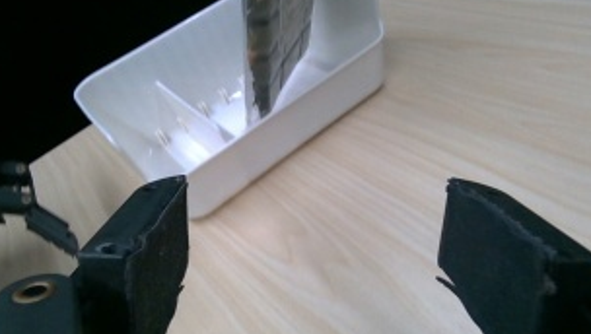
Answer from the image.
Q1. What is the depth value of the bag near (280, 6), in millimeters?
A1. Around 284 millimeters

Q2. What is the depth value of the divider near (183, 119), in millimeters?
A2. Around 382 millimeters

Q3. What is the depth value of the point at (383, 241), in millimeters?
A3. Around 261 millimeters

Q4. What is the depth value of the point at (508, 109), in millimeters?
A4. Around 314 millimeters

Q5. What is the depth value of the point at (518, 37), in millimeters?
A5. Around 376 millimeters

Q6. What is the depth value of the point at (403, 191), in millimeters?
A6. Around 284 millimeters

